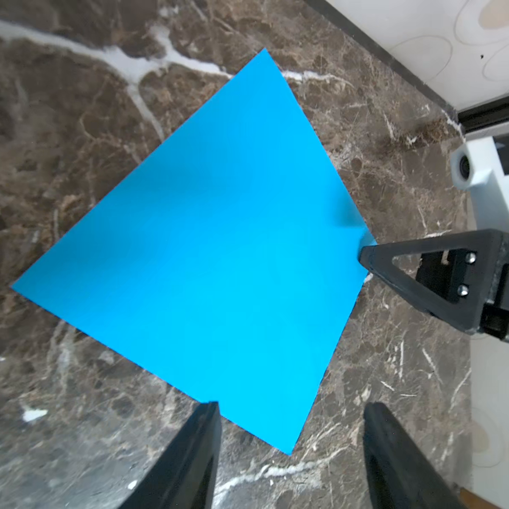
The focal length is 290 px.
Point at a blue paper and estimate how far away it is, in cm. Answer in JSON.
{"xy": [207, 271], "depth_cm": 16.5}
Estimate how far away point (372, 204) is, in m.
0.28
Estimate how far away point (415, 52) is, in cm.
35.1
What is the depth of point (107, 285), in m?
0.13
